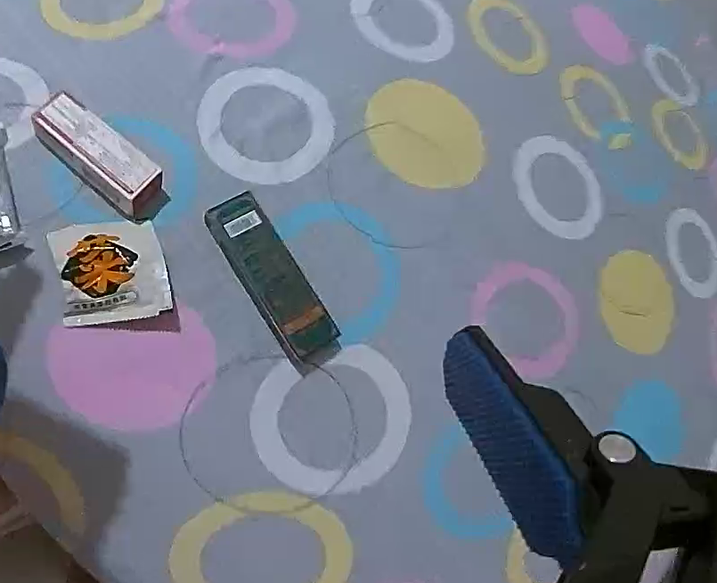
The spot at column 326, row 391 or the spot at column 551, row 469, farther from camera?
the spot at column 326, row 391
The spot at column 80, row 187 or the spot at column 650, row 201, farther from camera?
the spot at column 650, row 201
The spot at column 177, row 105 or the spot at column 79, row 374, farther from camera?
the spot at column 177, row 105
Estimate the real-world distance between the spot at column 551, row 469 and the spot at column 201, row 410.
0.292 m
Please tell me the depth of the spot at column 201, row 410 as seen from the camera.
0.340 m
